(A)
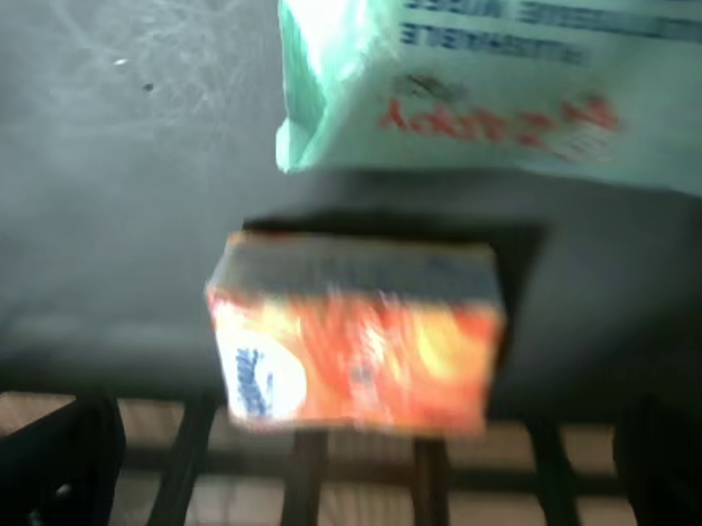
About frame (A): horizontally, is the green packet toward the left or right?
right
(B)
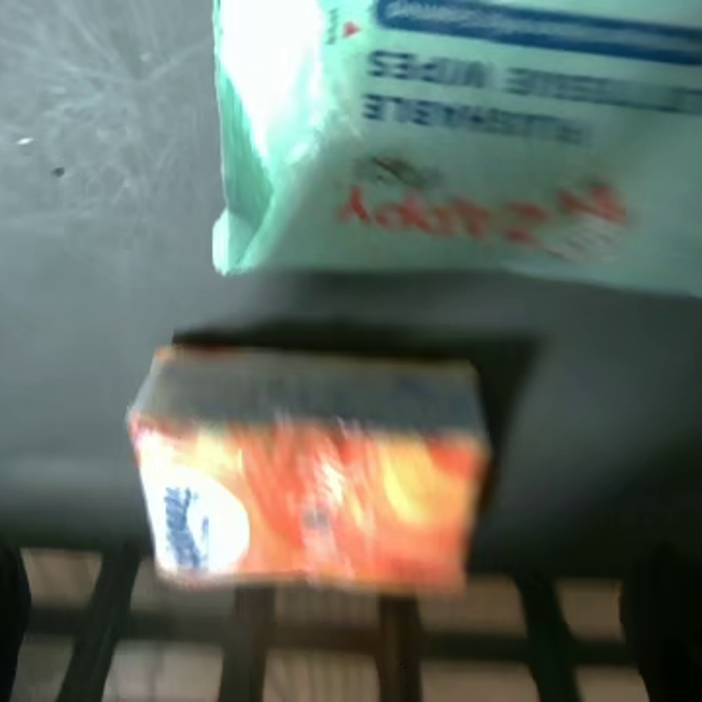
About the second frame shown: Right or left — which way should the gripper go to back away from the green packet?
left
